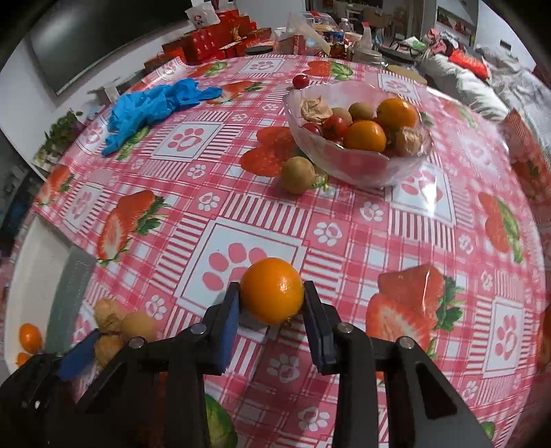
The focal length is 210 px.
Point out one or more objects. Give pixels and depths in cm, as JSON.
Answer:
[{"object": "orange", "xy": [272, 291], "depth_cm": 10.0}]

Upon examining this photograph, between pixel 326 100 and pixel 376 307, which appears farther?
pixel 326 100

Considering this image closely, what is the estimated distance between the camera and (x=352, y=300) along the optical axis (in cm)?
12.0

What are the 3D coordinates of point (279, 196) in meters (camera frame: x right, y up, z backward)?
(0.007, 0.030, -0.161)

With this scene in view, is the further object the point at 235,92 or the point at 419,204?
the point at 235,92

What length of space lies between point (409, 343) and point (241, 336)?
9.4 cm

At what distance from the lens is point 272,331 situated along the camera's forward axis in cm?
11.8

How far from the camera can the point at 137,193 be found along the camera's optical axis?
0.186 meters

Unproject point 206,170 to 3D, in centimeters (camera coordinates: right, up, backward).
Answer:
(-5.8, 6.0, -18.3)

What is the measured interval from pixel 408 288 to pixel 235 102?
0.935 feet

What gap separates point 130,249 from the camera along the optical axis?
156 mm

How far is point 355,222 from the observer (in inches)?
5.67

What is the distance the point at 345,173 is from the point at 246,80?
0.883 feet

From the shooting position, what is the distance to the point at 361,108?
164mm

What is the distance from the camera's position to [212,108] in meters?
0.243

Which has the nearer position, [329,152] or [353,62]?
[329,152]

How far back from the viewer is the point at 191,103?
0.250 metres

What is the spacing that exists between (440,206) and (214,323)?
7.60 inches
